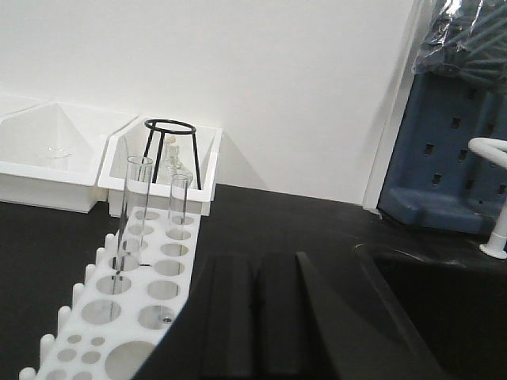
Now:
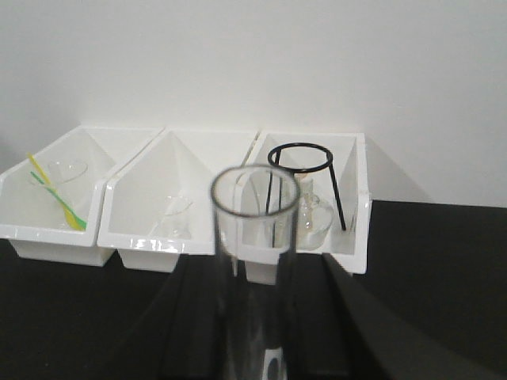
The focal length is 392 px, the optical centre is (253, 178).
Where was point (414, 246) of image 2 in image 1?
[250, 212]
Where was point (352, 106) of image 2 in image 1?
[215, 105]
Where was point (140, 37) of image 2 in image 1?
[43, 16]
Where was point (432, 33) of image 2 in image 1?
[273, 61]
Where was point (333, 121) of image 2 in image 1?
[200, 115]
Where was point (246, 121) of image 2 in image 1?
[128, 105]
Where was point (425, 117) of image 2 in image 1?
[266, 122]
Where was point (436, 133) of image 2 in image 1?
[272, 135]
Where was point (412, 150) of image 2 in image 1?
[256, 146]
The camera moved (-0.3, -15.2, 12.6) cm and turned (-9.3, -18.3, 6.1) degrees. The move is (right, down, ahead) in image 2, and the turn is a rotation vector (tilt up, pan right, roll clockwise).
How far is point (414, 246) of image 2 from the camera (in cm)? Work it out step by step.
Same point in image 1: (250, 212)
Lens distortion: small
With the camera's turn undone = (250, 212) rotated by (9.3, 18.3, -6.1) degrees = (380, 141)
Parallax in y = 141 - 246 = -105 px
Pixels from centre = 141 - 178 = -37 px
Depth = (focal length · move down - pixels from centre · move ahead) / parallax = (392 · (-15.2) - (-37) · 12.6) / (-105) = (-5958.4 - (-466.2)) / (-105) = -5492.2 / (-105) = 52.3 cm
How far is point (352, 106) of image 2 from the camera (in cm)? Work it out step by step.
Same point in image 1: (215, 105)
Lens distortion: small
With the camera's turn undone = (215, 105) rotated by (9.3, 18.3, -6.1) degrees = (331, 32)
Parallax in y = 32 - 106 = -74 px
Pixels from centre = 32 - 178 = -146 px
Depth = (focal length · move down - pixels from centre · move ahead) / parallax = (392 · (-15.2) - (-146) · 12.6) / (-74) = (-5958.4 - (-1839.6)) / (-74) = -4118.8 / (-74) = 55.7 cm
